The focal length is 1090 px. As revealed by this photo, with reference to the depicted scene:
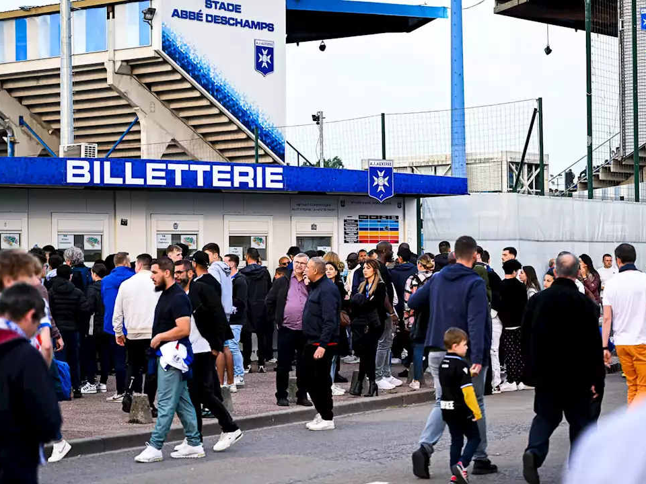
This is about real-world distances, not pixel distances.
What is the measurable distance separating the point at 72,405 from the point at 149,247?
6.56m

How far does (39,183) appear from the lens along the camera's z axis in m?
18.6

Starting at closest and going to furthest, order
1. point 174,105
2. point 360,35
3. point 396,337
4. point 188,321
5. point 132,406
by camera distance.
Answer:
1. point 188,321
2. point 132,406
3. point 396,337
4. point 174,105
5. point 360,35

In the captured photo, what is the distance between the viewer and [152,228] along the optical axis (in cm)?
2029

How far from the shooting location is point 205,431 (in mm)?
12222

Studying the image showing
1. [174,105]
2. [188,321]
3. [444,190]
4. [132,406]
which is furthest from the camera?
[174,105]

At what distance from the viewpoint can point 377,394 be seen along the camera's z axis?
1503cm

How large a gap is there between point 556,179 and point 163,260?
2286 cm

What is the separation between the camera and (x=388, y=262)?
17.6m

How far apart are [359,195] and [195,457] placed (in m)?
12.6

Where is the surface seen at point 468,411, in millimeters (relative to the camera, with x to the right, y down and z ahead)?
(1152, 1344, 8641)

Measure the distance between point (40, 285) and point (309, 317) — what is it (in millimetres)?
5091

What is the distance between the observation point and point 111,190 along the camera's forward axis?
20.0 meters

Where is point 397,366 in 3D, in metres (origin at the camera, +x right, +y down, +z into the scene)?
(1.31, 2.18, 19.14)

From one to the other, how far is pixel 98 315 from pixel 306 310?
3623mm

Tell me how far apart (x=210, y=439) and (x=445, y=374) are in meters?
4.05

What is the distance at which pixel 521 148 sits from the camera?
24.2 metres

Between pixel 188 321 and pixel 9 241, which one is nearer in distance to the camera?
pixel 188 321

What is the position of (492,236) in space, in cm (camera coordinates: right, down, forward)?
(366, -11, 2345)

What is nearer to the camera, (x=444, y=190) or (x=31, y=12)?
(x=444, y=190)

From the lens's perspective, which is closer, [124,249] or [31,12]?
[124,249]

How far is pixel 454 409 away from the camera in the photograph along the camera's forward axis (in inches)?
340

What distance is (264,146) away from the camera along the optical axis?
28555 mm
